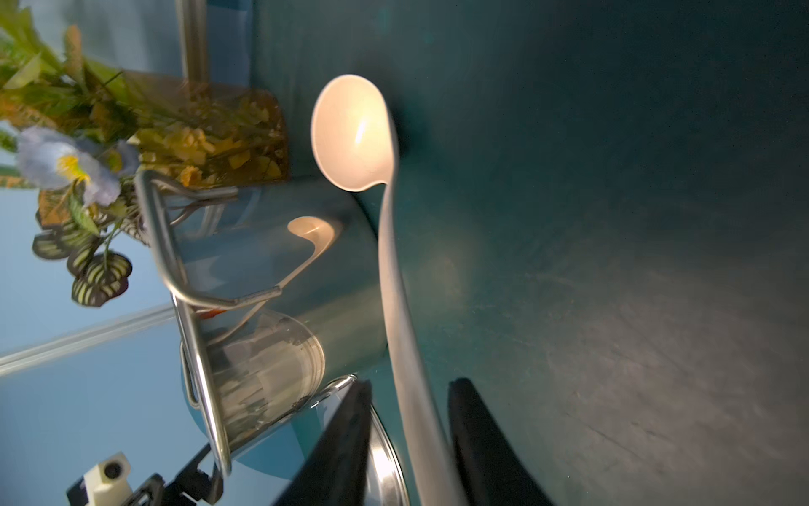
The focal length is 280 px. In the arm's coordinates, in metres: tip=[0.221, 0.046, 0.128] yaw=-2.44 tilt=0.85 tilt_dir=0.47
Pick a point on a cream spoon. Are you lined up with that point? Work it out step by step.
Cream spoon: at (354, 135)
Spot straight below the gripper: (556, 289)
Gap right in the image ≈ -0.169 m
Gap up in the image ≈ 0.088 m
Image right, in the arm's axes = (cos(yaw), sin(yaw)) = (cos(-2.44), sin(-2.44)) = (-0.764, -0.645)
Image up, in the arm's axes = (-sin(yaw), cos(yaw)) = (0.645, -0.764)
Move = gap right · image right + gap up · image up = -0.169 · (-0.764, -0.645) + 0.088 · (0.645, -0.764) = (0.186, 0.042) m
Goal = tip + move = (0.221, 0.046) + (0.186, 0.042) = (0.407, 0.088) m
Distance to move = √(0.186² + 0.042²) = 0.191 m
Lined up (within 0.02 m)? 0.191 ≥ 0.02, so no
